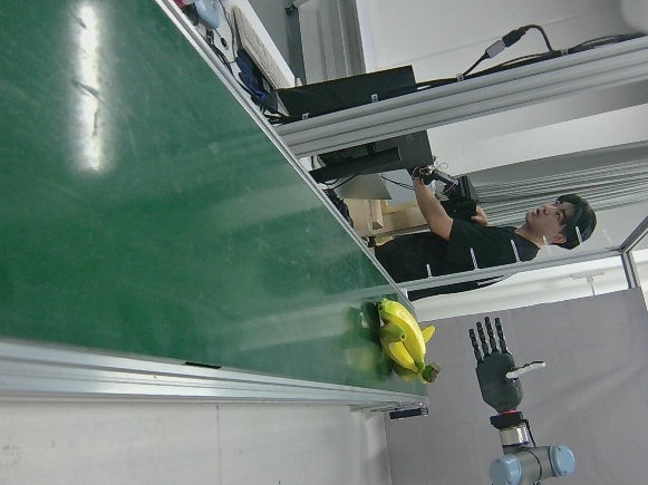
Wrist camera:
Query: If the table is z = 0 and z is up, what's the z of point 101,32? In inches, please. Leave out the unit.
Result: 0.0
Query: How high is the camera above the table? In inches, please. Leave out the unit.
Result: 7.0
